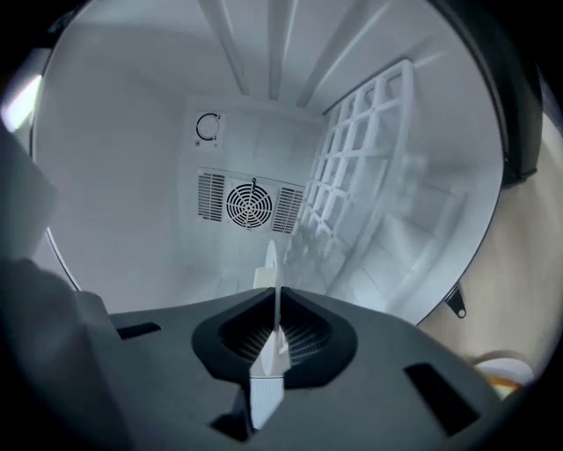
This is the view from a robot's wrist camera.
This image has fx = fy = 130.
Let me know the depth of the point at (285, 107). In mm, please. 164 millimeters
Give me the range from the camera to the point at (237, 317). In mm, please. 62 millimeters
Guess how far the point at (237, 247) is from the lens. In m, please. 0.273 meters
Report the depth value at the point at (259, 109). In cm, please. 16.9 centimeters
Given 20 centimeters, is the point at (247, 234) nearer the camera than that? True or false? false
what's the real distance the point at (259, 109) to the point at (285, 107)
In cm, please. 4.0 centimeters
